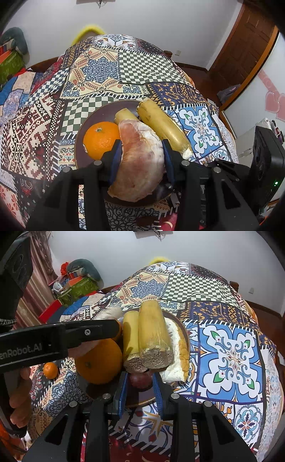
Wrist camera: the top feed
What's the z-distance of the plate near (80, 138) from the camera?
Approximately 15.5 cm.
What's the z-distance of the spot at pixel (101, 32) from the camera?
Approximately 88.5 cm.
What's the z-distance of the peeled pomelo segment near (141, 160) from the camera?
Approximately 9.7 cm.
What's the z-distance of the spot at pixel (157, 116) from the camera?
Approximately 16.5 cm.
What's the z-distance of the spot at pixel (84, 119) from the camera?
Approximately 18.9 cm.
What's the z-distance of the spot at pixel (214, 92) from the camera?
Approximately 153.1 cm.
